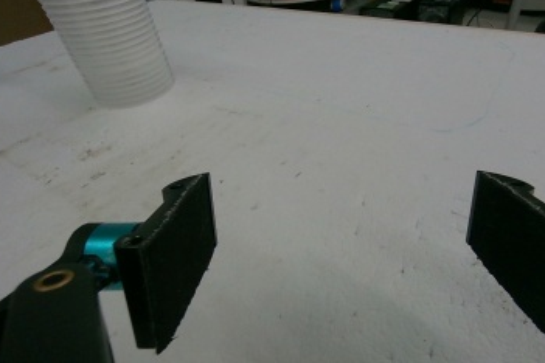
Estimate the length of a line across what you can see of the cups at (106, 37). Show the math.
True span ≈ 6.9 cm
Opposite edges: (72, 57), (150, 12)
Span in the image = √((150 − 72)² + (57 − 12)²) = 90 px
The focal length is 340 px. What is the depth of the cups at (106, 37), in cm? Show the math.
Distance = focal length × true span / span in the image = 340 × 6.9 / 90 = 26.1 cm
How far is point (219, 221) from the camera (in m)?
0.172
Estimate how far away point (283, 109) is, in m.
0.253
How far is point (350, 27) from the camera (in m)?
0.385
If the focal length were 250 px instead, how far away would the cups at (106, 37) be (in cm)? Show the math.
Distance = focal length × true span / span in the image = 250 × 6.9 / 90 = 19.2 cm
